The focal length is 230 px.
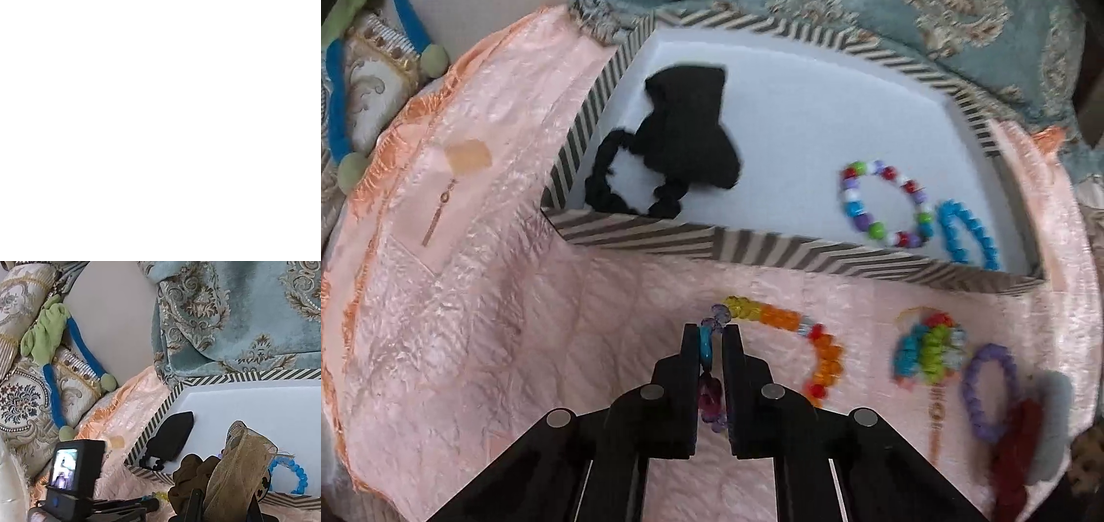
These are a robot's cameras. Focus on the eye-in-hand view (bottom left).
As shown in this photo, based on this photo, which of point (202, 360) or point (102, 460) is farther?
point (202, 360)

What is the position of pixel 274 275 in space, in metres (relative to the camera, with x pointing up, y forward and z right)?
(0.240, 0.380, 0.203)

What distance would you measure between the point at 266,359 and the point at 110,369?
662 mm

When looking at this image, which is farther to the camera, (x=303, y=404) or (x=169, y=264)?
(x=169, y=264)

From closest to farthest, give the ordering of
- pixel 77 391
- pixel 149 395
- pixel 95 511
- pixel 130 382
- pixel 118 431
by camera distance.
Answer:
pixel 95 511 < pixel 118 431 < pixel 149 395 < pixel 130 382 < pixel 77 391

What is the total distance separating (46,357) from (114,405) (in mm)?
401

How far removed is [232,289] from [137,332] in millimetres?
382

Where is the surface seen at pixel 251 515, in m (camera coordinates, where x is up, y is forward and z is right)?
(-0.053, 0.083, 0.038)

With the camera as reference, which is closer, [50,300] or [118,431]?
[118,431]

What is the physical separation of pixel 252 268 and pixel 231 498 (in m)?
0.46

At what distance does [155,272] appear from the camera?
0.51 metres

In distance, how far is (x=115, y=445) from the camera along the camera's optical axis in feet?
1.74

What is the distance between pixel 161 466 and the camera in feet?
1.22

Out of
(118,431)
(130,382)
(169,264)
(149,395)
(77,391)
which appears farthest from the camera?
(77,391)

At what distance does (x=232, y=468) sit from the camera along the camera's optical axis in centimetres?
10.2

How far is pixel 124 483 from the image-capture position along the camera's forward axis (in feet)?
1.28

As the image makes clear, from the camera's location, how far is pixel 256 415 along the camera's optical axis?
35.0 cm

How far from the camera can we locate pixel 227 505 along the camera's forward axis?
0.10 m

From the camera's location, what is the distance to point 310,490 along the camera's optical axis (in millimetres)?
201

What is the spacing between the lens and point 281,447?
27.6cm

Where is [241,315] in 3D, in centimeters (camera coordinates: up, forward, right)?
(16.8, 45.6, 16.1)

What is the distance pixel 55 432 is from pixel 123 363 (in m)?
0.35

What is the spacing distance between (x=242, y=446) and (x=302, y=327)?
0.38 m
